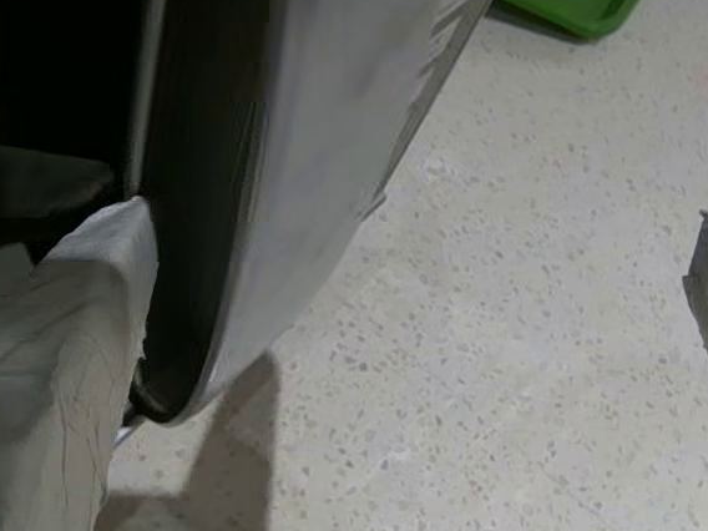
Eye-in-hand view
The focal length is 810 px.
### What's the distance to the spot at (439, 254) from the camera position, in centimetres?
Roughly 34.5 centimetres.

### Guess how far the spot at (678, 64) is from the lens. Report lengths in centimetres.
About 43.5 centimetres.

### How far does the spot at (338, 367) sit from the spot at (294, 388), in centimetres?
Around 2.0 centimetres.

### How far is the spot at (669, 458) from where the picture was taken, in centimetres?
32.6 centimetres from the camera.

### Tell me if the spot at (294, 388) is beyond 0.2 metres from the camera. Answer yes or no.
yes

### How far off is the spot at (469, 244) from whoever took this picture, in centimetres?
The camera is 35.1 centimetres from the spot at (469, 244).

